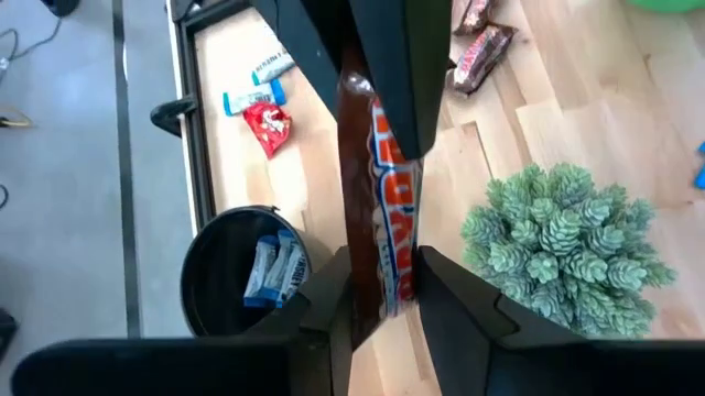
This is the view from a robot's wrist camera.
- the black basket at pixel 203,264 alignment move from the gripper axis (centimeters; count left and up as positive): (17.3, -13.7)
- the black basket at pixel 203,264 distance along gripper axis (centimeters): 23.6
